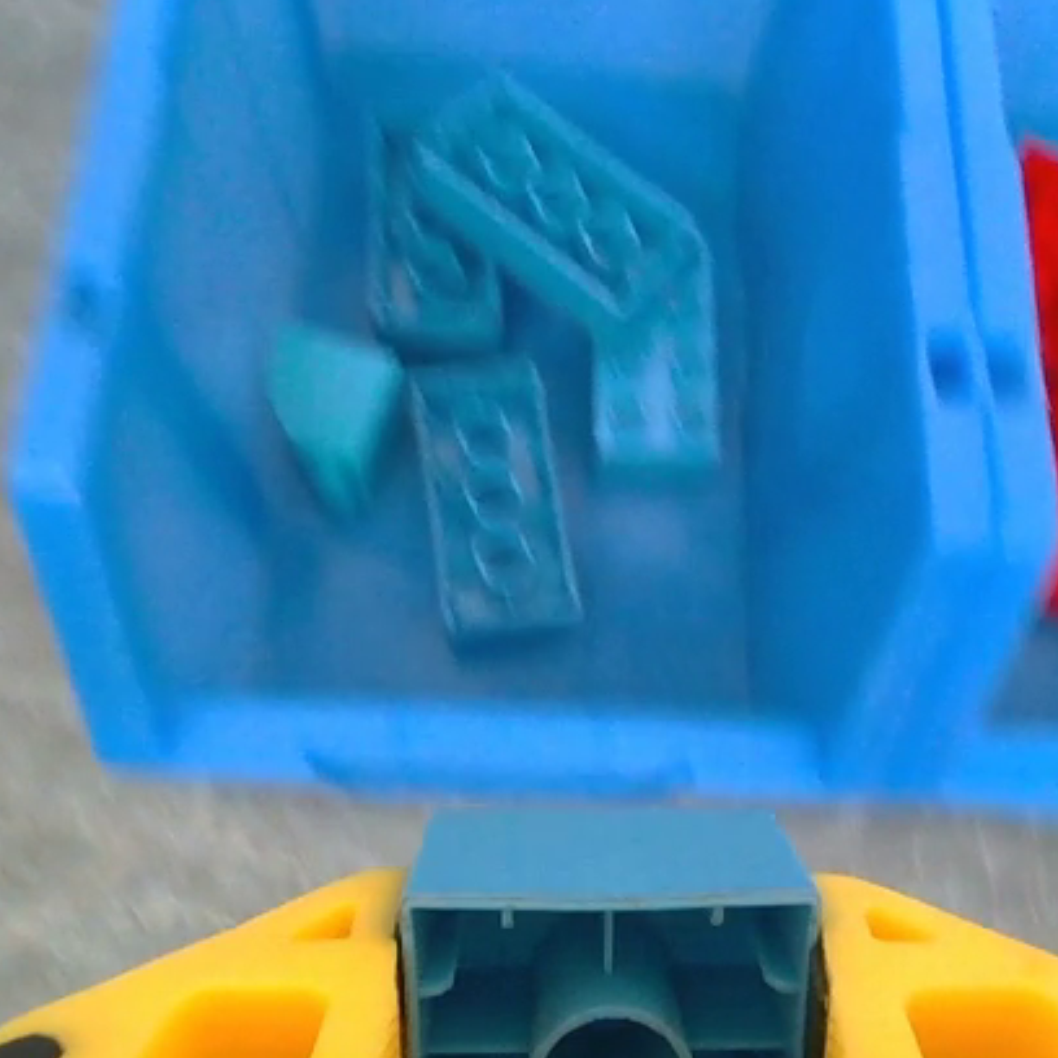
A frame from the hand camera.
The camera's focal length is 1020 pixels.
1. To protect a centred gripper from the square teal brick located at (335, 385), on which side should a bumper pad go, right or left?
left
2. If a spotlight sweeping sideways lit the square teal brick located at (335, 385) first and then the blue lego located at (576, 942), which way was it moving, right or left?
right
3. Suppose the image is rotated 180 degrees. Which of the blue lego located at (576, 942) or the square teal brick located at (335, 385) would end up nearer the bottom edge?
the square teal brick
